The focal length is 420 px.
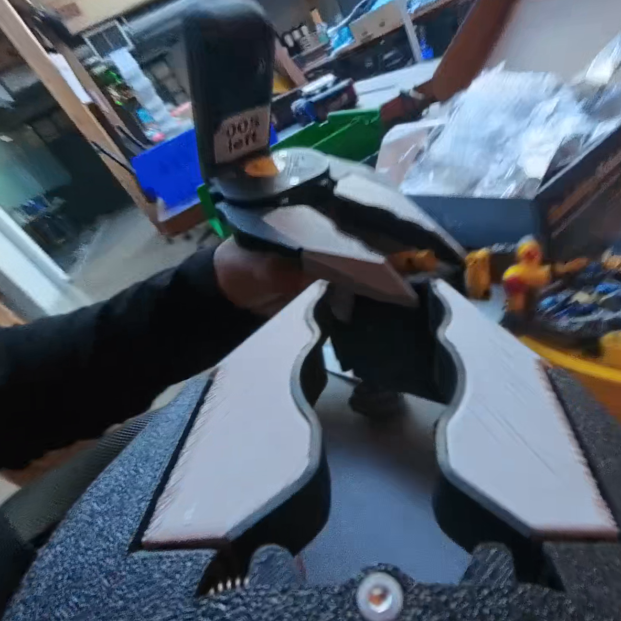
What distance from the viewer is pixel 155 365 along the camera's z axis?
0.371 metres

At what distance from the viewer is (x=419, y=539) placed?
0.201 meters

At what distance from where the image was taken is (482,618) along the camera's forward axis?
4.5 centimetres

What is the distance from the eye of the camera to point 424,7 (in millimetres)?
2786

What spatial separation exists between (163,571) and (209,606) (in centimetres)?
1.2

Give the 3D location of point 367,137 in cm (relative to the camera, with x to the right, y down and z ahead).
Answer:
(9.4, -25.5, 62.8)

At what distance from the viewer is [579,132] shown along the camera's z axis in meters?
0.356

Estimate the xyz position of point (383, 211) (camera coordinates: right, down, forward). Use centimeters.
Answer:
(4.4, -5.5, 23.5)

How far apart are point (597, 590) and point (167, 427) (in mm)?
75

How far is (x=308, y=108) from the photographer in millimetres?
963

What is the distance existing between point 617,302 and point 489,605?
26.5 centimetres

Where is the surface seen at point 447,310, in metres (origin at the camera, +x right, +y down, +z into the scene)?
(0.040, 0.000, 0.113)

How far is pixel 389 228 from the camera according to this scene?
0.777 feet

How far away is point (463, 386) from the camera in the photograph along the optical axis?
8.7 centimetres

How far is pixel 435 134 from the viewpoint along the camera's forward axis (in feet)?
1.495
